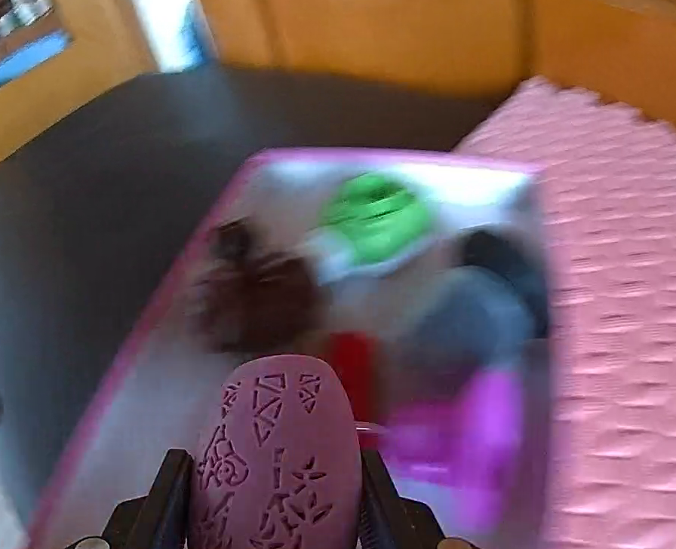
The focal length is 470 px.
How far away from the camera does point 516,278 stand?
0.17 meters

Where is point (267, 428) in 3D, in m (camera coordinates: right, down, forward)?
(-0.015, 0.034, 0.098)

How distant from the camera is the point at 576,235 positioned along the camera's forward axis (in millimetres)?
259

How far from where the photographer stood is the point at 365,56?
56.5 cm

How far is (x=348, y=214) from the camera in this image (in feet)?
0.76

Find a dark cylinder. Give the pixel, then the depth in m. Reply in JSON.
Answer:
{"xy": [477, 301], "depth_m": 0.170}

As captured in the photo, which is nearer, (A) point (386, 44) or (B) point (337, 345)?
(B) point (337, 345)

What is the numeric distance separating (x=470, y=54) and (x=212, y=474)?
511 millimetres

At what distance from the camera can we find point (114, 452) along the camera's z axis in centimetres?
18.5

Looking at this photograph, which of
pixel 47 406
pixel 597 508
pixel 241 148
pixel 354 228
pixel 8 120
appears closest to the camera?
pixel 597 508

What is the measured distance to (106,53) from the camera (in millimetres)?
1556

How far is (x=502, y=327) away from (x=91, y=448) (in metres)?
0.18

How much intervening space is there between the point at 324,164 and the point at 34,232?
36.0cm

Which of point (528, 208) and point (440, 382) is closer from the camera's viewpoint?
point (440, 382)

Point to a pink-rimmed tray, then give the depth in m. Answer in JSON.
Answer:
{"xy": [130, 354], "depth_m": 0.200}

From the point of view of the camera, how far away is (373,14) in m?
0.51

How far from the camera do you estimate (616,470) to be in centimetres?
15.9

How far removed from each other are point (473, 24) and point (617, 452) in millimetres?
442

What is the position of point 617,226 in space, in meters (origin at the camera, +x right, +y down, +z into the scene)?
(0.182, -0.036, 0.262)
